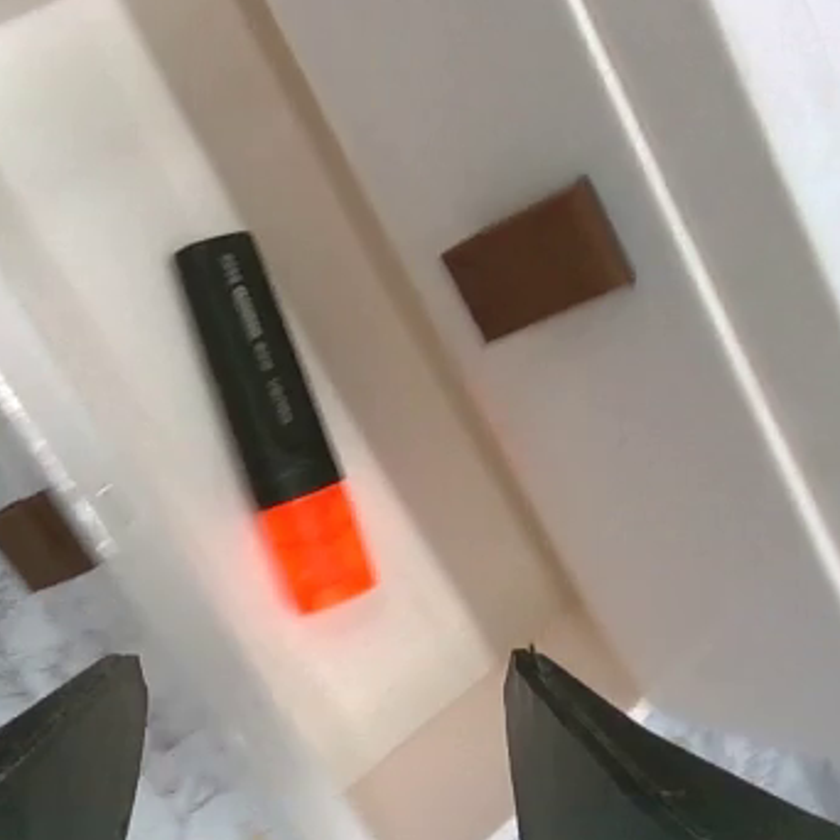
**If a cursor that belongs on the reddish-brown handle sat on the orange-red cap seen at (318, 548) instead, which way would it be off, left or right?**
left

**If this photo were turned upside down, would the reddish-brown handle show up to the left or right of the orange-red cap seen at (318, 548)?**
left

